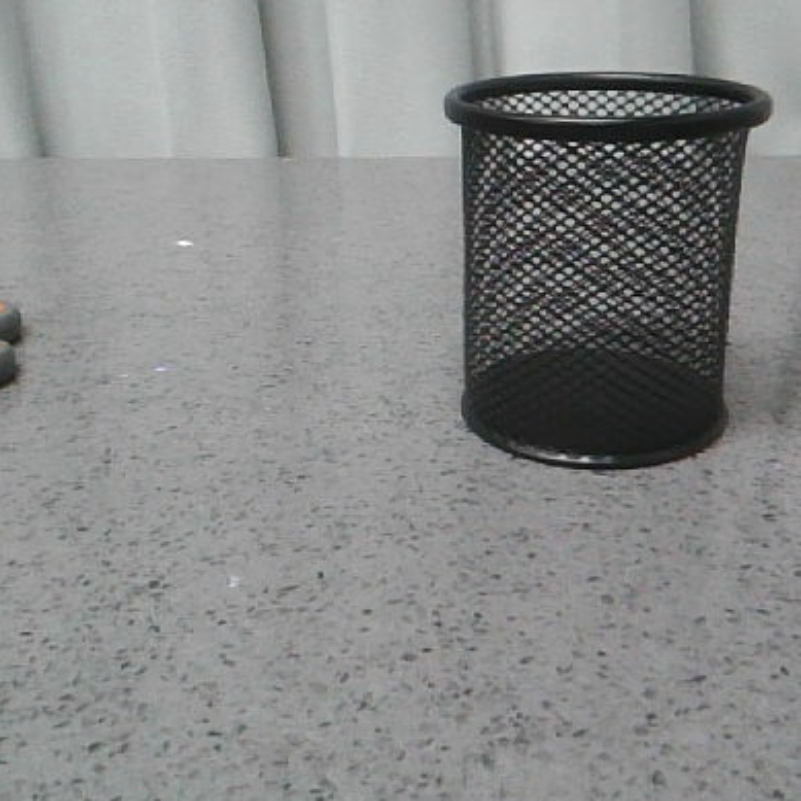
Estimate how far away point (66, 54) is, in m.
0.693
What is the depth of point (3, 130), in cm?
66.5
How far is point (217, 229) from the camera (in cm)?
68.6
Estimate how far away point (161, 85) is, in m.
0.697
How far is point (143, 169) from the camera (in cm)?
71.1
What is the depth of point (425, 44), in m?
0.647
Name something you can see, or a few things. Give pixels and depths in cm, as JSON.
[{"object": "black mesh pen bucket", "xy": [600, 266], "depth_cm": 25.9}]
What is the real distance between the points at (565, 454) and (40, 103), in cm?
56.9
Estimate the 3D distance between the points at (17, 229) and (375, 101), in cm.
26.3
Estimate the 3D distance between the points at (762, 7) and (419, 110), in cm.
24.1
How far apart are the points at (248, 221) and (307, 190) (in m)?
0.062
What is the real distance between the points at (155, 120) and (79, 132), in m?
0.055
